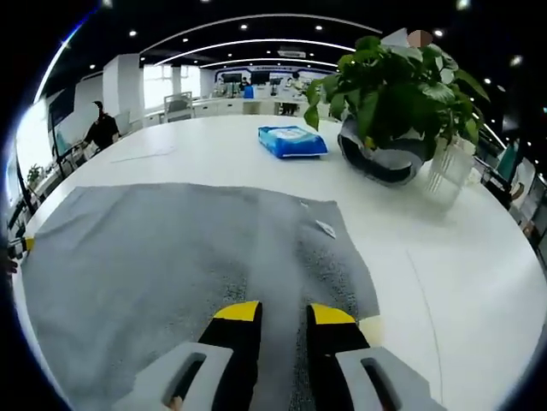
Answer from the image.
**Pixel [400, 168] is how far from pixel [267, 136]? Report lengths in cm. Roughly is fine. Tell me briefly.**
Around 28 centimetres, point to point.

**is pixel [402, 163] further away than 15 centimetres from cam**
Yes.

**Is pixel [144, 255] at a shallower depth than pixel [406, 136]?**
Yes.

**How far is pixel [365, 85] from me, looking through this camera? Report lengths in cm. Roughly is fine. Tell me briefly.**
Somewhere near 20 centimetres.

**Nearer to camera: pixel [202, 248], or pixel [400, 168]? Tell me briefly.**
That would be pixel [202, 248].

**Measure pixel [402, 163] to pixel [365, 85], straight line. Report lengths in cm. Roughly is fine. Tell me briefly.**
14 centimetres or so.

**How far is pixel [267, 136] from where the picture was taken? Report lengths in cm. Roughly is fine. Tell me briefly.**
37 centimetres.

